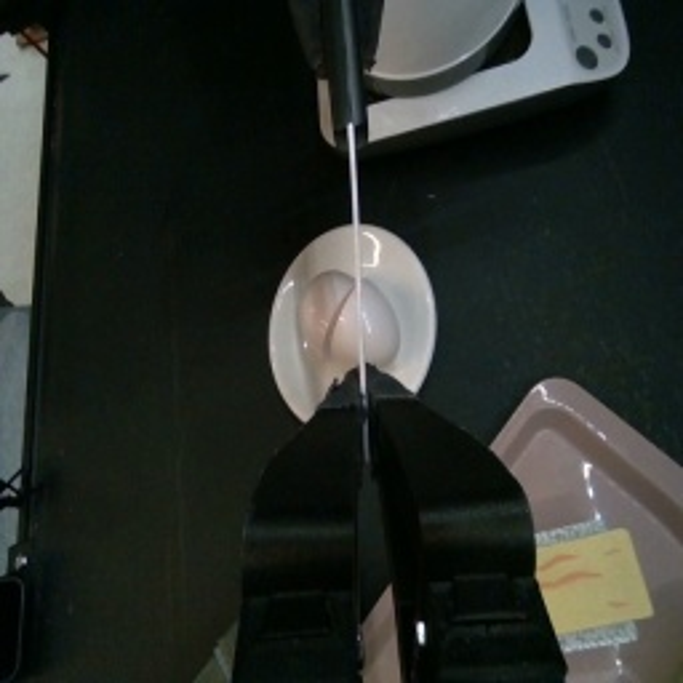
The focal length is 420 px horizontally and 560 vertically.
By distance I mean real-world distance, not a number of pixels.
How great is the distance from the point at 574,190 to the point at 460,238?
0.081 meters

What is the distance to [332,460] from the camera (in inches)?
3.47

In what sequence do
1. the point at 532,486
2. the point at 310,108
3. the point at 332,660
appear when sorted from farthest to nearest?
the point at 310,108, the point at 532,486, the point at 332,660

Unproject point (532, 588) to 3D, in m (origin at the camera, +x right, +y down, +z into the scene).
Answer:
(0.033, 0.032, 0.072)

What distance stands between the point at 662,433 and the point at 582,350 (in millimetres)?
54

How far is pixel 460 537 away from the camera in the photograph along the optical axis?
7.2 centimetres

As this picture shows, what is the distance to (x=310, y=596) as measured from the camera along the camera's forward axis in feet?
0.235

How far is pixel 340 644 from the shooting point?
0.219ft

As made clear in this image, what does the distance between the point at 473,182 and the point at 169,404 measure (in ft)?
0.851

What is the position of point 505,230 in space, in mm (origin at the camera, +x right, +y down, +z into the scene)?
(112, -57, 290)

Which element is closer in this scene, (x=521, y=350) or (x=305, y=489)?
(x=305, y=489)

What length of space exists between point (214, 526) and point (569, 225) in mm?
288

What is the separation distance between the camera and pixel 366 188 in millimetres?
322

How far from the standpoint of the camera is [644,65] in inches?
11.65

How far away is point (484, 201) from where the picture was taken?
298 millimetres

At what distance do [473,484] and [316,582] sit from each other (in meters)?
0.032

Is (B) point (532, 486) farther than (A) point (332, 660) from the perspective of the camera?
Yes

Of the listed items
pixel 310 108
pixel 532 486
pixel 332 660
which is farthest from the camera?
pixel 310 108

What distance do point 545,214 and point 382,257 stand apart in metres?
0.114

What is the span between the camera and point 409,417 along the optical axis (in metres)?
0.104

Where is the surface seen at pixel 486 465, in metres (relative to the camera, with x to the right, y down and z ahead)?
(0.029, 0.019, 0.084)

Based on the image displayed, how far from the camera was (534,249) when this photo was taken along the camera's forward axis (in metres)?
0.282
